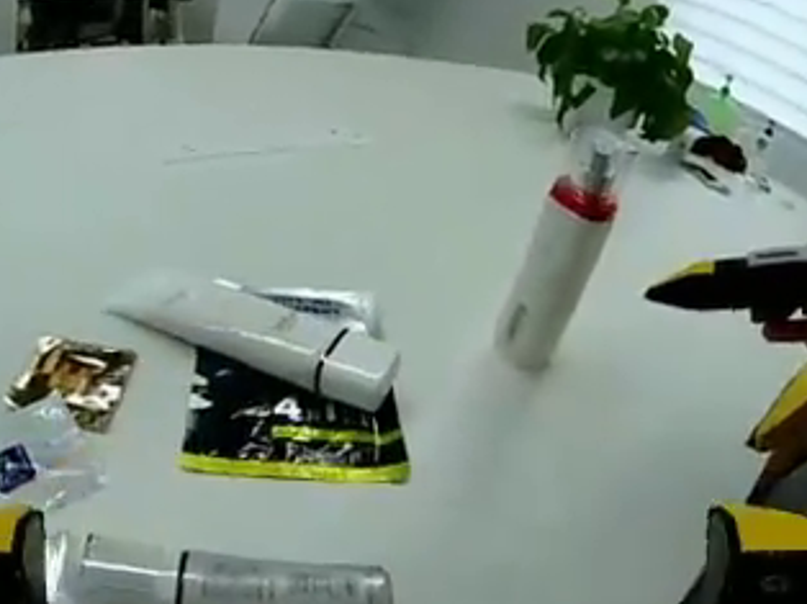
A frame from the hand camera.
I'm about to grab the white bottle at 579,214. How wide is it, in cm? Number only. 4.4
Report the point-to-point distance between the potted plant at 618,55 and the white tube at 309,350. Answer in cm. Number only. 90.3
